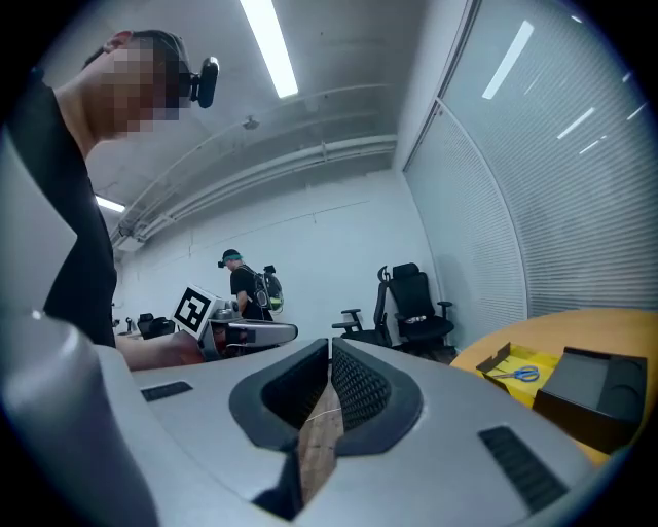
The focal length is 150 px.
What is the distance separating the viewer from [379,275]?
145.1 cm

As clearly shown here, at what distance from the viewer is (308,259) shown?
2.07m

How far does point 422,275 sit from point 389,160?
70.06 inches

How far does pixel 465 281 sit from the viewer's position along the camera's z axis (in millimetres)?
1185

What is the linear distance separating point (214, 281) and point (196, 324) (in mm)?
2642

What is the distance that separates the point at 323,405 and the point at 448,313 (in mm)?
1660

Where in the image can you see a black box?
(590, 389)

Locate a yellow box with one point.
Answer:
[507,363]

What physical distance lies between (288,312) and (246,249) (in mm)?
1139

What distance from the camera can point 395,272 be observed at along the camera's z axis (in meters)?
1.87

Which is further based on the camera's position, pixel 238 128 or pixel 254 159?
pixel 254 159

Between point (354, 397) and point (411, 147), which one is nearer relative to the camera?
point (354, 397)

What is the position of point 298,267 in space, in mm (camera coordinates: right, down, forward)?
(-423, 63, 2072)

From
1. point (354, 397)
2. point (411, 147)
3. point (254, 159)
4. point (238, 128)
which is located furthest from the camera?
point (254, 159)

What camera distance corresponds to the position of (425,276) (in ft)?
5.82

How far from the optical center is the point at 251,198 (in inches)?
90.24

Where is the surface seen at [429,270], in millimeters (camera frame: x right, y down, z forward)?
(1249, 97, 1763)

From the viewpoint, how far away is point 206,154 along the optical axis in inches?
70.91

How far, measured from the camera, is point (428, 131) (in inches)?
42.62
